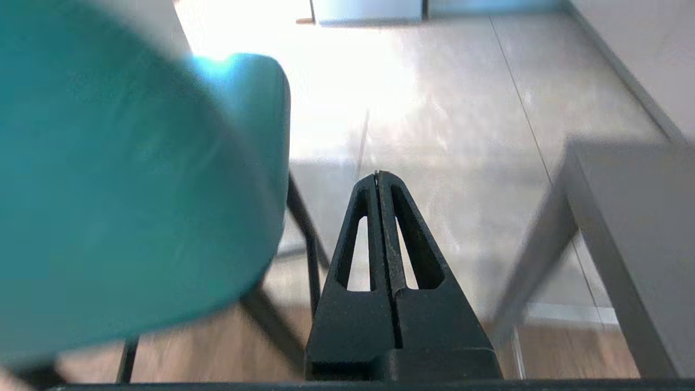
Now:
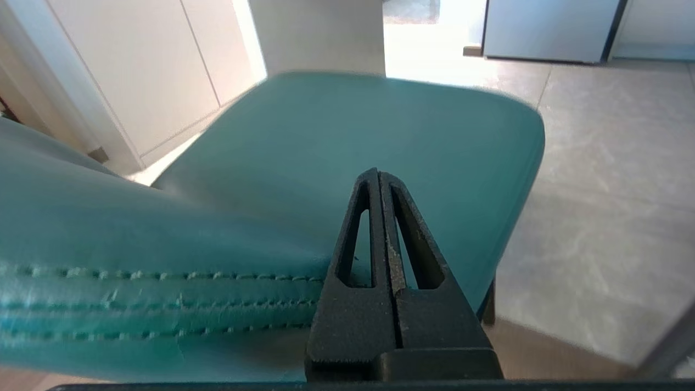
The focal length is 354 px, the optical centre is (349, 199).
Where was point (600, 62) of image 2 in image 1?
[422, 20]
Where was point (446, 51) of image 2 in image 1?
[281, 21]
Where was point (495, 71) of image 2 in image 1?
[331, 41]
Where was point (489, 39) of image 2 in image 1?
[318, 7]
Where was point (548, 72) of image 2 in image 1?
[378, 35]
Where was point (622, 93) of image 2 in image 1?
[444, 48]
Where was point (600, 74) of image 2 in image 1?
[424, 33]
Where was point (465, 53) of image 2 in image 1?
[298, 22]
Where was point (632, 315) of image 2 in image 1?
[481, 268]
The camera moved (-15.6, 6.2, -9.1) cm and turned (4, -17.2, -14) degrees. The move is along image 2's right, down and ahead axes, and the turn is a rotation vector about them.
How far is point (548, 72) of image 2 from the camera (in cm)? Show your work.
Match in image 1: (378, 35)
Lens distortion: small
Corrected for the turn = (378, 35) rotated by (-4, 17.2, 14) degrees = (527, 77)
Disparity in x = 527 - 548 = -21 px
Pixels from centre = 527 - 349 = 178 px
Depth = (focal length * move right - pixels from centre * move ahead) / disparity = (354 * (-15.6) - 178 * (-9.1)) / (-21) = (-5522.4 - (-1619.8)) / (-21) = -3902.6 / (-21) = 185.8 cm
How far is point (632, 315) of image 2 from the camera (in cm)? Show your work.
Match in image 1: (481, 268)
Lens distortion: small
Corrected for the turn = (481, 268) rotated by (-4, 17.2, 14) degrees = (595, 359)
Disparity in y = 359 - 315 = 44 px
Pixels from centre = 359 - 199 = 160 px
Depth = (focal length * move down - pixels from centre * move ahead) / disparity = (354 * 6.2 - 160 * (-9.1)) / 44 = (2194.8 - (-1456)) / 44 = 3650.8 / 44 = 83.0 cm
